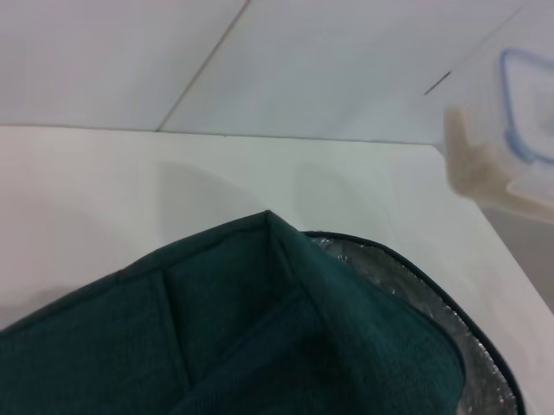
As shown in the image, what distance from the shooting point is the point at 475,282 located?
28.99 inches

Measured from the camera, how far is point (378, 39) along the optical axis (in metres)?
0.534

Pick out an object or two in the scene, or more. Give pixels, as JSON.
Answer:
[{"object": "lunch box", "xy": [502, 143]}]

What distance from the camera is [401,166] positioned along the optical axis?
2.600ft

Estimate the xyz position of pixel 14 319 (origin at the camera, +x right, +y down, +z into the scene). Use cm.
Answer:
(-15.9, 6.8, 33.0)

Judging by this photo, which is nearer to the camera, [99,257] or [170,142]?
[99,257]

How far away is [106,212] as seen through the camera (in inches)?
16.45

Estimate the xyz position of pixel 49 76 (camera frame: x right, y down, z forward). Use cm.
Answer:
(-15.8, -9.5, 37.9)

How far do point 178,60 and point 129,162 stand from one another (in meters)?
0.100

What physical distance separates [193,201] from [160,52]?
0.452 ft

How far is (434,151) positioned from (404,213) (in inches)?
9.14

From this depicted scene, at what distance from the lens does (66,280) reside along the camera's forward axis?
1.201 feet

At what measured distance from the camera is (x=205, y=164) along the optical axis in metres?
0.523

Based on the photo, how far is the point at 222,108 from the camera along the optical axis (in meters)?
0.518

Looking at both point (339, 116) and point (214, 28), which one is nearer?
point (214, 28)

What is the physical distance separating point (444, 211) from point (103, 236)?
554 millimetres

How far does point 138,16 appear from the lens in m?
0.367
